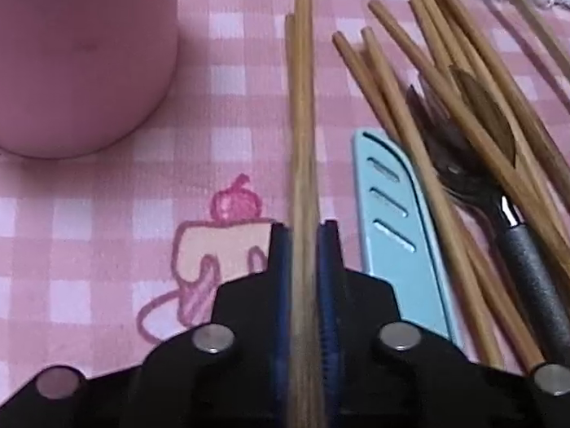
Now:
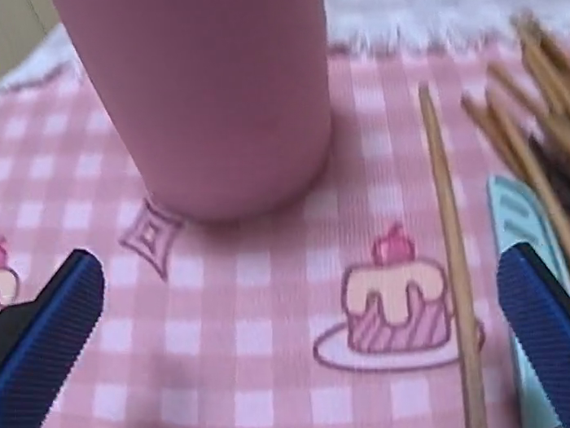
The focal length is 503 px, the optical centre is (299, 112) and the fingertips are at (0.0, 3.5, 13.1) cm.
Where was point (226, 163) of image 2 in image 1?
[42, 85]
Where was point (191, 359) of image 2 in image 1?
[0, 324]
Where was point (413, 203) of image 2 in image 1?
[264, 152]
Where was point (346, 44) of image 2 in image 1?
out of view
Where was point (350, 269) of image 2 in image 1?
[184, 226]
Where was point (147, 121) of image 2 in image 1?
out of view
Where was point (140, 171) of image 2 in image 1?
out of view
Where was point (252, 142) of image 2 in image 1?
[69, 67]
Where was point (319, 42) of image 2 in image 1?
out of view
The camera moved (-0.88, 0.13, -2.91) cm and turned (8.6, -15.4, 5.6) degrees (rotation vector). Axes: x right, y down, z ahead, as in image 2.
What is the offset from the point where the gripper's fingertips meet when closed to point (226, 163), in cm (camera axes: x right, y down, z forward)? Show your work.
In image 1: (42, 85)
Lens distortion: too large to triangulate
Estimated depth ≈ 15.3 cm
Right of the camera = (x - centre x) * depth / focal length = (226 - 299) * 15.3 / 503 = -2.2 cm
Down from the camera = (y - centre y) * depth / focal length = (163 - 112) * 15.3 / 503 = 1.6 cm
Offset = (right, down, depth) - fingertips = (-2.2, 1.6, 15.3) - (0.0, 3.5, 13.1) = (-2.2, -1.9, 2.2) cm
If I closed now, would that point be between the fingertips? no
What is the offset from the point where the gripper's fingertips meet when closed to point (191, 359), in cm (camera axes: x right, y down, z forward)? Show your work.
In image 1: (0, 324)
Lens distortion: too large to triangulate
Estimated depth ≈ 14.6 cm
Right of the camera ≈ -3.5 cm
Down from the camera ≈ 7.9 cm
Offset = (right, down, depth) - fingertips = (-3.5, 7.9, 14.6) - (0.0, 3.5, 13.1) = (-3.5, 4.4, 1.5) cm
If I closed now, would that point be between the fingertips? no
